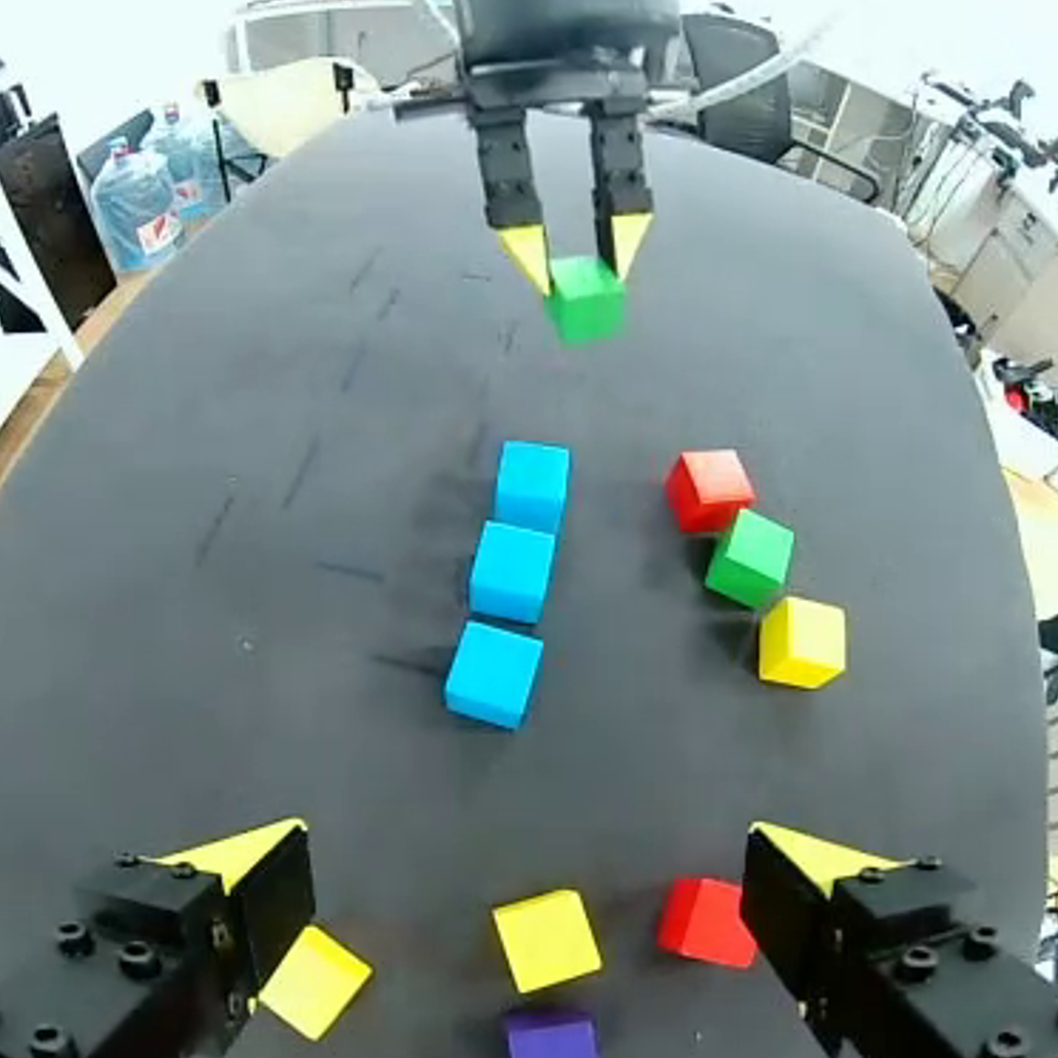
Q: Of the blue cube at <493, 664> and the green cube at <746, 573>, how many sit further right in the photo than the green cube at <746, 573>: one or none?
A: None
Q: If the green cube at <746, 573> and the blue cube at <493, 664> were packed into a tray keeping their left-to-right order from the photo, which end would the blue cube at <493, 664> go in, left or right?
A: Left
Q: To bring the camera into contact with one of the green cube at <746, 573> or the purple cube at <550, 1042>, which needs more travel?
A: The green cube
